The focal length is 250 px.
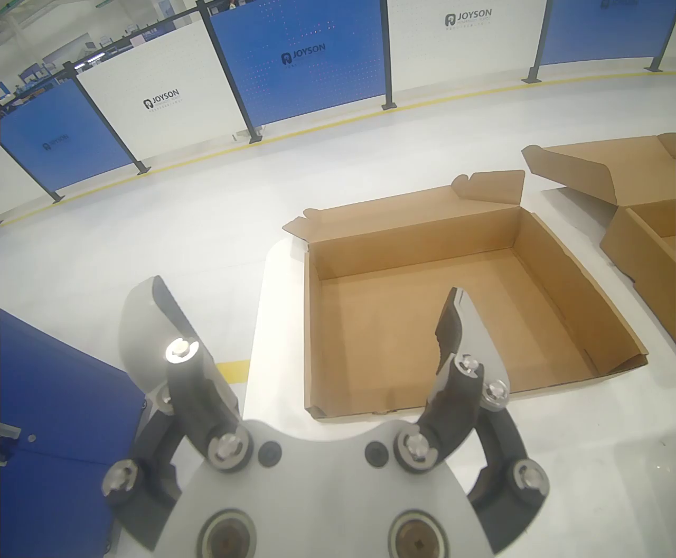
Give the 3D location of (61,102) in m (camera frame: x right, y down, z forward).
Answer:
(-2.986, -1.963, 2.506)

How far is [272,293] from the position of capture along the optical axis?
0.427 metres

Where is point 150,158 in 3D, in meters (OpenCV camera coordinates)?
(-2.390, -1.610, 3.292)

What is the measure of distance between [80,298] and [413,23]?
3673mm

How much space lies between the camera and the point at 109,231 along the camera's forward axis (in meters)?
2.410

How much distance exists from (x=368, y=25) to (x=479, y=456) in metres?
3.179

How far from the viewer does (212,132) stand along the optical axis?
301.5 centimetres

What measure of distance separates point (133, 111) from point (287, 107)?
1766mm

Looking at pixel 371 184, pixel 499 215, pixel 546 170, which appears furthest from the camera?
pixel 371 184

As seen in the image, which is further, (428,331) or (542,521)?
(428,331)

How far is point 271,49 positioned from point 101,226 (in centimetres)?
246.9

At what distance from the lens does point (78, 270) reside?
2.079 meters

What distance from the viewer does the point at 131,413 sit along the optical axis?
3.277ft

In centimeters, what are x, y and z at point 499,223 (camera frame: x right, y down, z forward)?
(24.8, -7.9, 35.8)

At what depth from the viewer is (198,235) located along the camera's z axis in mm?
1998

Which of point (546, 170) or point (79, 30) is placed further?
point (79, 30)

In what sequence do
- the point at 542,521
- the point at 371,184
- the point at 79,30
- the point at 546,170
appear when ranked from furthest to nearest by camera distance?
the point at 79,30 > the point at 371,184 > the point at 546,170 > the point at 542,521

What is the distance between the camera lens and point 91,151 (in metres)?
3.014

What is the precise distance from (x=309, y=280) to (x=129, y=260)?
2307 mm

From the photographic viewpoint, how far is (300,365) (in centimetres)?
33.2

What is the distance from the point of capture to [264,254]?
1691mm

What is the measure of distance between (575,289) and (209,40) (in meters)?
3.344

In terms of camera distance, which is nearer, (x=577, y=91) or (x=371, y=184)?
(x=371, y=184)
